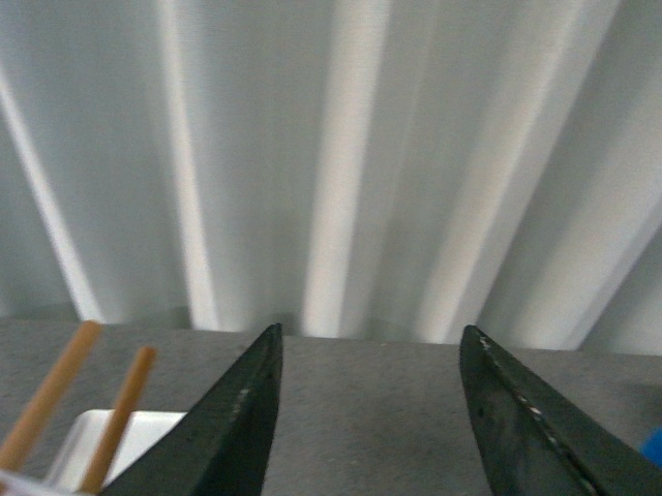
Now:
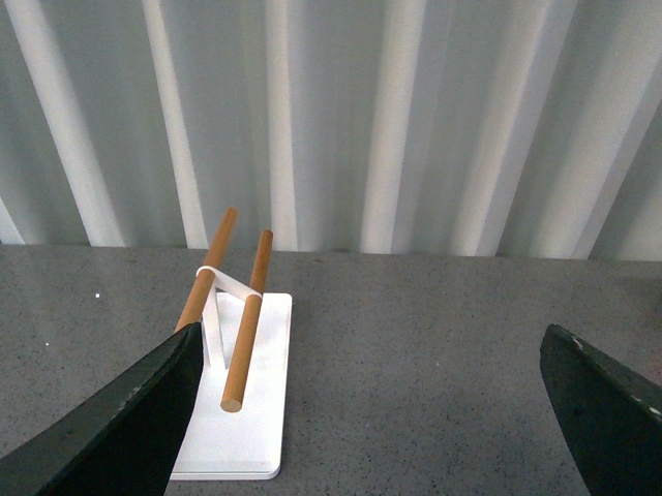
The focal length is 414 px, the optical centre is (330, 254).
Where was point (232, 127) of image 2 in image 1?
[126, 178]
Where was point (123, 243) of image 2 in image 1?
out of view
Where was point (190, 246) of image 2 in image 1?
[83, 317]
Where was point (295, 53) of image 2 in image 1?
[196, 93]
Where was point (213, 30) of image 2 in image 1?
[83, 51]
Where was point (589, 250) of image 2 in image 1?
[581, 340]
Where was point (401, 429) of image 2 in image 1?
out of view
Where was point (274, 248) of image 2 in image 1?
[191, 326]
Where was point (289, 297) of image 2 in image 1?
hidden
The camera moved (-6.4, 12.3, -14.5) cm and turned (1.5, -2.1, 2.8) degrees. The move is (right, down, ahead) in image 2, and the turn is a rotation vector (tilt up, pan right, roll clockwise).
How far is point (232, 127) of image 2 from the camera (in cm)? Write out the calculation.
Match in image 1: (126, 178)
Lens distortion: small
With the camera's turn undone = (126, 178) rotated by (-1.5, 2.1, -2.8) degrees = (142, 200)
Shift in x = 142 - 232 = -90 px
Pixels from centre = 142 - 330 = -188 px
Depth = (focal length * move right - pixels from centre * move ahead) / shift = (414 * (-6.4) - (-188) * (-14.5)) / (-90) = (-2649.6 - 2726) / (-90) = -5375.6 / (-90) = 59.7 cm
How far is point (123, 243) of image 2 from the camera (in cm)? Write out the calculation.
Match in image 1: out of view, so can't triangulate
Estimated depth ≈ 66.4 cm
